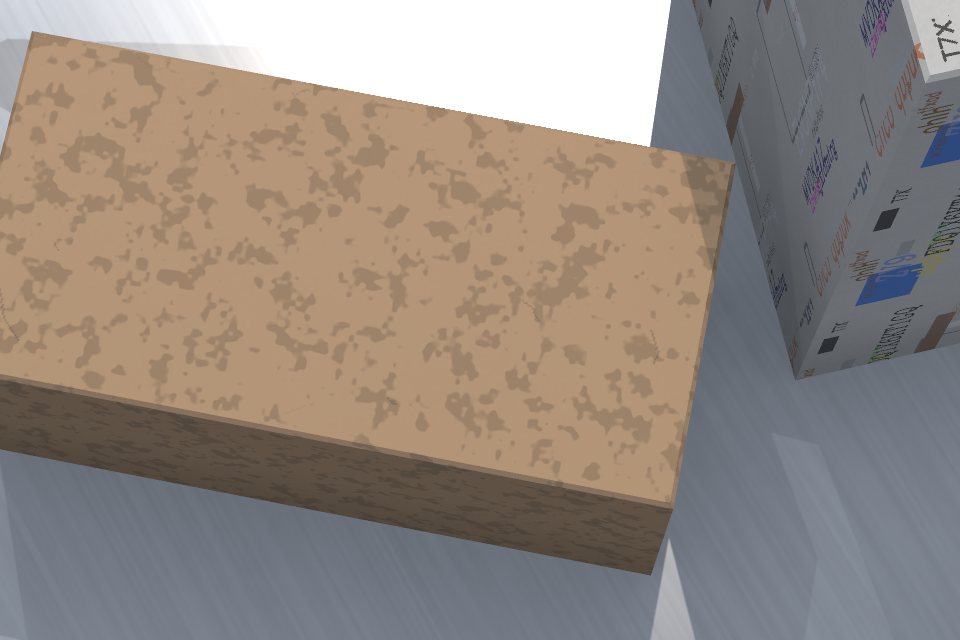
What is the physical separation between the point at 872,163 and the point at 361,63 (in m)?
0.16

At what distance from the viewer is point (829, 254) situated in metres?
0.52

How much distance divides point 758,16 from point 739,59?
30 millimetres

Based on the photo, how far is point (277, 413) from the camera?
0.52m

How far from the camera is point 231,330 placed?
1.713 feet

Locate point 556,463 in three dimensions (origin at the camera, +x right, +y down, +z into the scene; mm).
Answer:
(13, 25, 516)

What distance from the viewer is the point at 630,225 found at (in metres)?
0.53

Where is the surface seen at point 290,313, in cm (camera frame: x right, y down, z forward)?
(-3.4, -0.1, 52.3)

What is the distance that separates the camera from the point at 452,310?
1.718 feet

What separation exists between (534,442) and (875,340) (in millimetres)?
86

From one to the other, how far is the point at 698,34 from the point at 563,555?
11.3cm

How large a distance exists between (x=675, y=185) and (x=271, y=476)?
0.310ft

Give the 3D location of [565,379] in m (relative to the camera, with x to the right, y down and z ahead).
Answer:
(0.015, 0.010, 0.520)

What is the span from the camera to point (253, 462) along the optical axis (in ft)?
1.79

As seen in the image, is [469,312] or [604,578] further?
[604,578]

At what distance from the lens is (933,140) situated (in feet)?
1.48

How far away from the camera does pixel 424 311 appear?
1.717 ft

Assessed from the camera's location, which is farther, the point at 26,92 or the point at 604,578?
the point at 604,578

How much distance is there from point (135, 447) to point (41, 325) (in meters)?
0.04

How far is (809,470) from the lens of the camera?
0.58 m

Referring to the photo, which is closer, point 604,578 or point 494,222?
point 494,222
